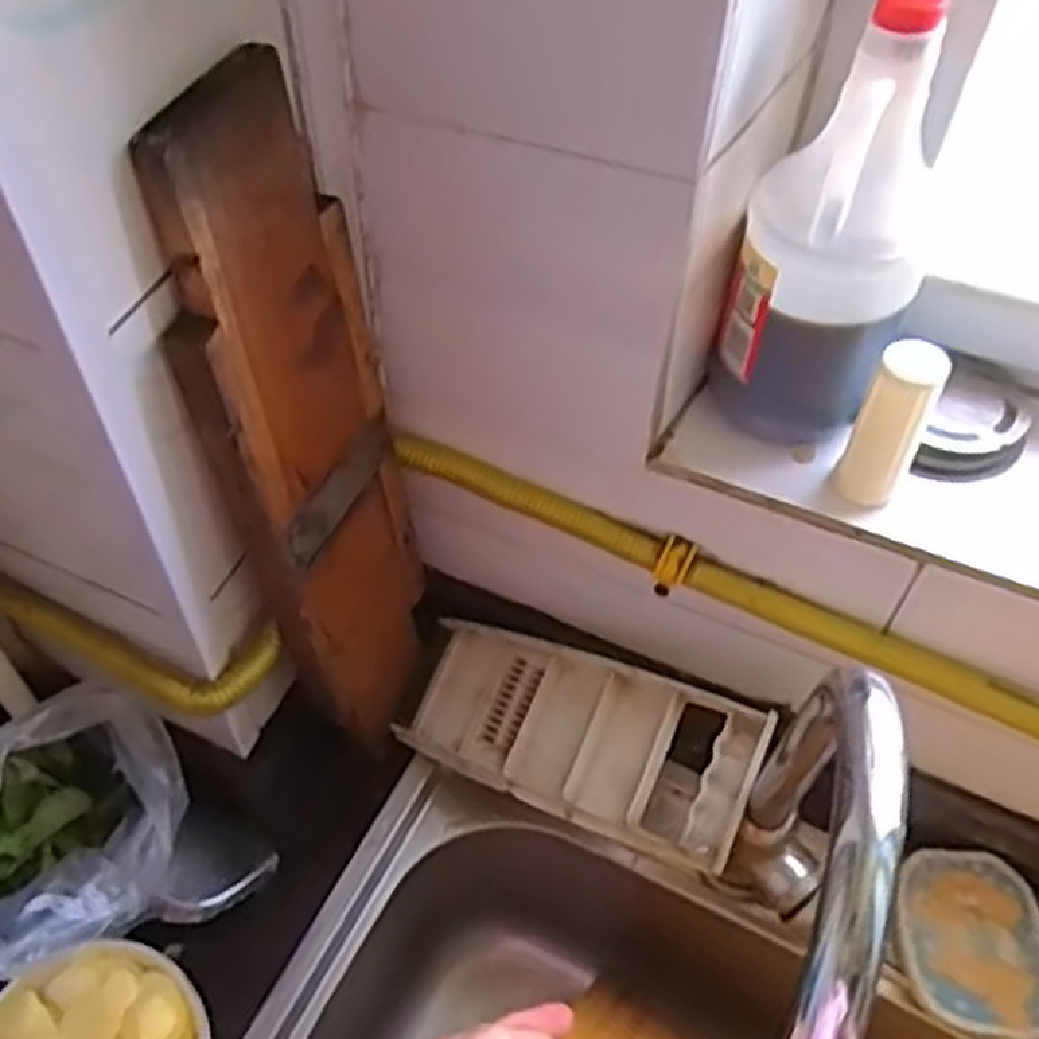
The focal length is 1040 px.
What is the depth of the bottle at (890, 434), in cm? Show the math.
Opposite edges: (926, 340), (854, 506)
Real size ≈ 8.9 cm
Apparent size = √((926 − 854)² + (506 − 340)²) = 181 px
Depth = focal length × real size / apparent size = 1040 × 8.9 / 181 = 51.1 cm
